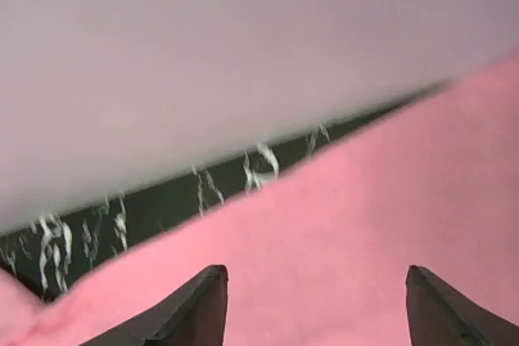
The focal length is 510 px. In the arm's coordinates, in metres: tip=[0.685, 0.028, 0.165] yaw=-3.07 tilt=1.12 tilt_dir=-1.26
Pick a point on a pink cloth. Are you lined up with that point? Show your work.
Pink cloth: at (500, 185)
Spot straight below the gripper: (435, 291)
Offset right in the picture ~ 0.038 m
Offset up in the picture ~ 0.054 m
Picture right, in the arm's axes = (cos(yaw), sin(yaw)) = (cos(-3.07), sin(-3.07)) = (-0.997, -0.072)
Picture up, in the arm's axes = (-sin(yaw), cos(yaw)) = (0.072, -0.997)
Move = offset right * picture right + offset up * picture up = 0.038 * (-0.997, -0.072) + 0.054 * (0.072, -0.997) = (-0.034, -0.057) m
Target = tip + move = (0.685, 0.028) + (-0.034, -0.057) = (0.651, -0.029) m
Length of the move = sqrt((-0.034)**2 + (-0.057)**2) = 0.066 m
Lined up (within 0.02 m)? 0.066 >= 0.02, so no
